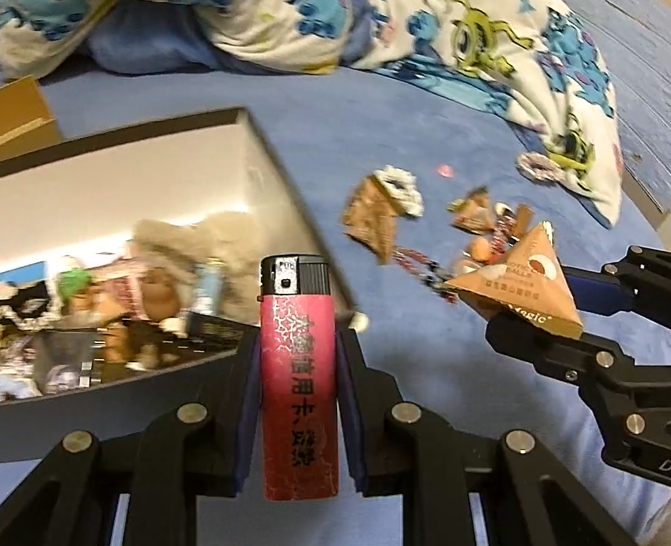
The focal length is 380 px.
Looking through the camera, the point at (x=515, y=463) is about 6 cm away.
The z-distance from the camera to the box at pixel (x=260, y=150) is 28 cm.
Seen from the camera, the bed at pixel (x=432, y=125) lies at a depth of 54 cm.
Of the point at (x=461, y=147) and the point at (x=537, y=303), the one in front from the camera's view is the point at (x=537, y=303).
